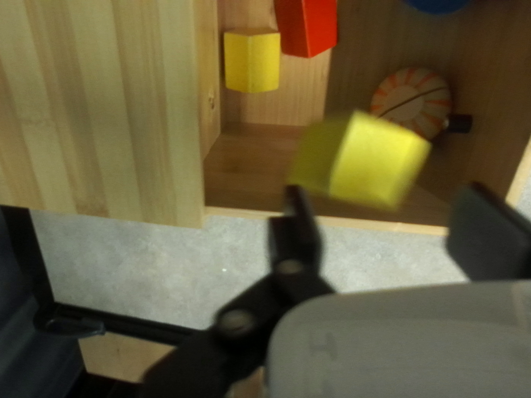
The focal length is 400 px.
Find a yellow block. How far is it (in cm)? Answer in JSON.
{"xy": [252, 44], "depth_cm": 28.6}
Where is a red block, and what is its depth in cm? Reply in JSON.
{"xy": [306, 17], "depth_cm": 27.4}
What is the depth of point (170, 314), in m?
0.527
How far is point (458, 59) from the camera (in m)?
0.273
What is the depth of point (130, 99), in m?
0.201
